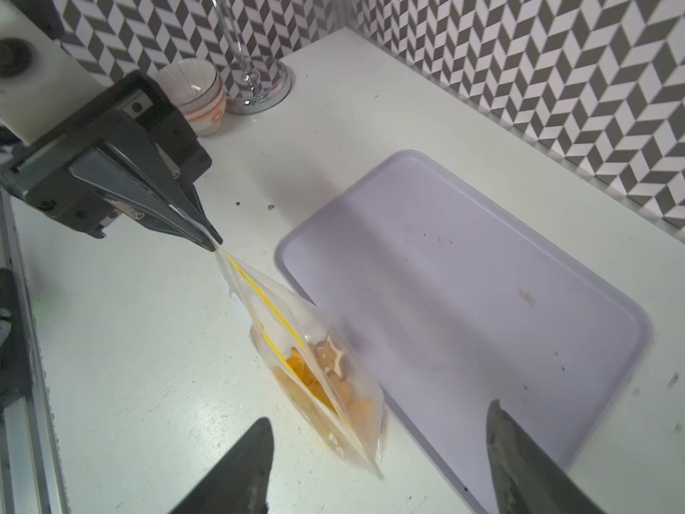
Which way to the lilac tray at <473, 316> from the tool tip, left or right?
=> right
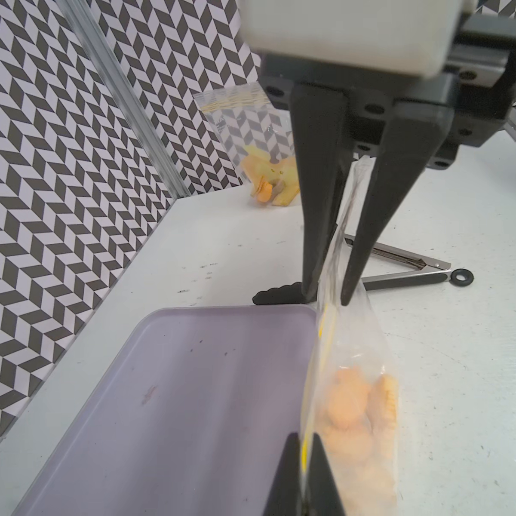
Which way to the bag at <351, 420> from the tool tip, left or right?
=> right
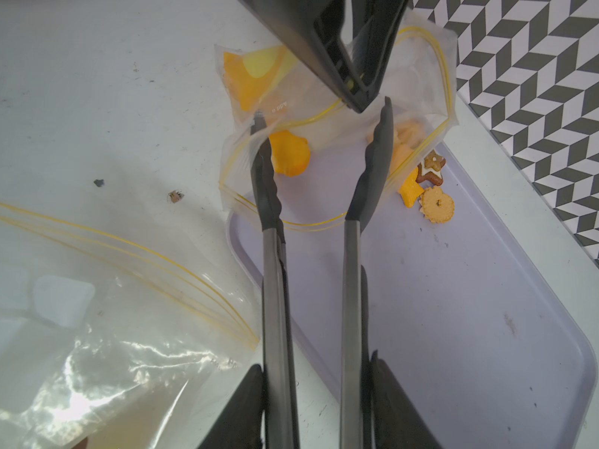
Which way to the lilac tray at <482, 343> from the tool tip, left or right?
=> right
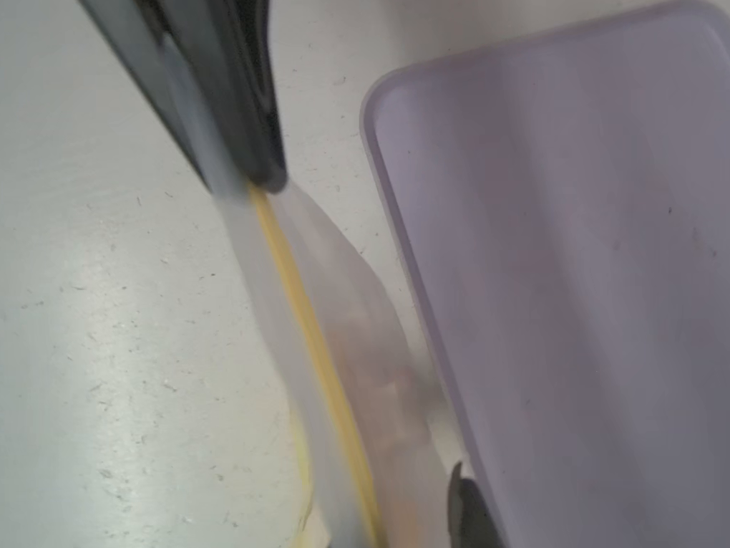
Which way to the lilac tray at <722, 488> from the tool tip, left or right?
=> right
